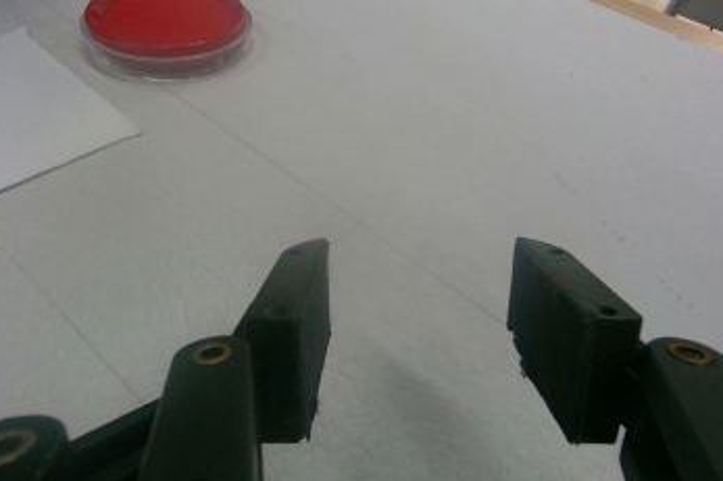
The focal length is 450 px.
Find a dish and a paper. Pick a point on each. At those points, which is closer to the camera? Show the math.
Dish: at (167, 26), depth ≈ 22.1 cm
Paper: at (3, 103), depth ≈ 19.0 cm
Compare the depths: 19.0 < 22.1
Closer to the camera: paper
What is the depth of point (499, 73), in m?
0.254
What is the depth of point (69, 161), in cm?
17.4
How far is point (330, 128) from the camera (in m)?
0.206
